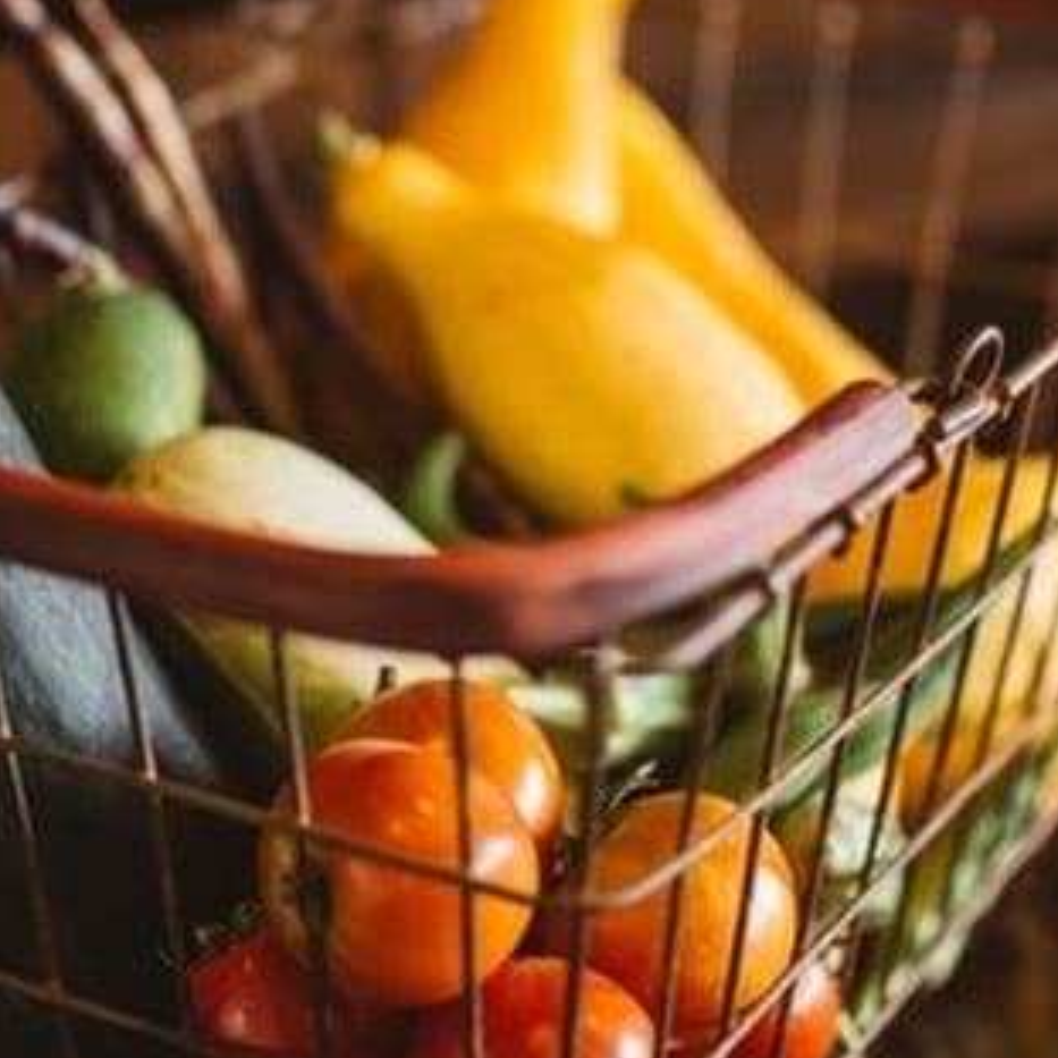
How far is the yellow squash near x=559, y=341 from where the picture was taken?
Approximately 110.1 cm
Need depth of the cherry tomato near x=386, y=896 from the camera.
Approximately 86.2 cm
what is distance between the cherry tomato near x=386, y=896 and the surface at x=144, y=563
Approximately 8.6 cm
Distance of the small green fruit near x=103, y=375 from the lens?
Approximately 101.2 cm
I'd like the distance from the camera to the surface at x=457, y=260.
Approximately 111.4 cm
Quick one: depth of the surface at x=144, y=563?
Approximately 81.5 cm
